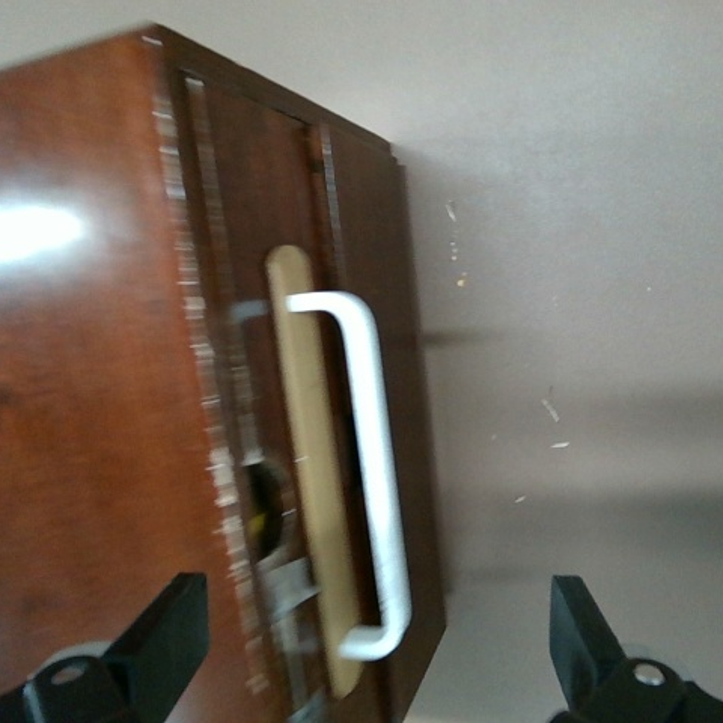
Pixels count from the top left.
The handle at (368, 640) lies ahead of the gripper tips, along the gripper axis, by 3.4 inches.
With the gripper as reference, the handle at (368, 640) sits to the left.
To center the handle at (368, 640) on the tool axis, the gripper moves 0.4 inches left and 2.6 inches down.
